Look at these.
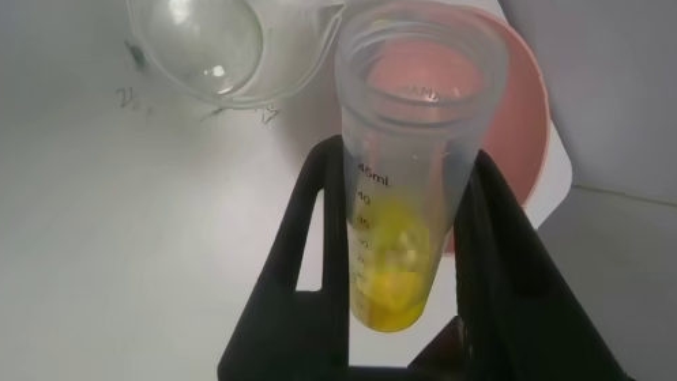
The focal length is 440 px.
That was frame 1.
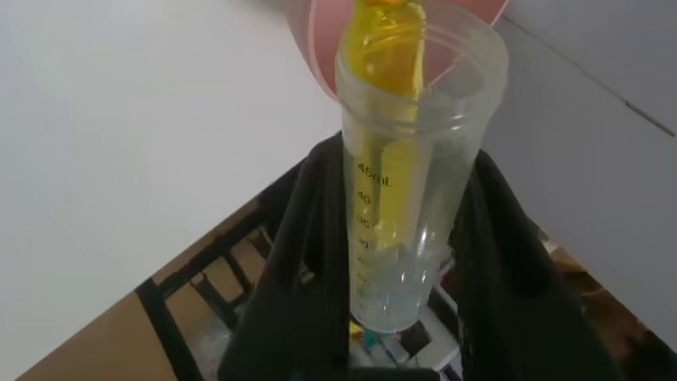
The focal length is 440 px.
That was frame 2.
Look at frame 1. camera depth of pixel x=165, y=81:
259mm
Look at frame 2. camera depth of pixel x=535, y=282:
79mm
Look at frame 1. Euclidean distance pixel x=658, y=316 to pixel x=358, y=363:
352mm
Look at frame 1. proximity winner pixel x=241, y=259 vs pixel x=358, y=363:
pixel x=241, y=259
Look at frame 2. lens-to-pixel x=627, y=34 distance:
303mm
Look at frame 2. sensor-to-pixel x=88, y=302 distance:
355mm
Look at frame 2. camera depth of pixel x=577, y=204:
521mm
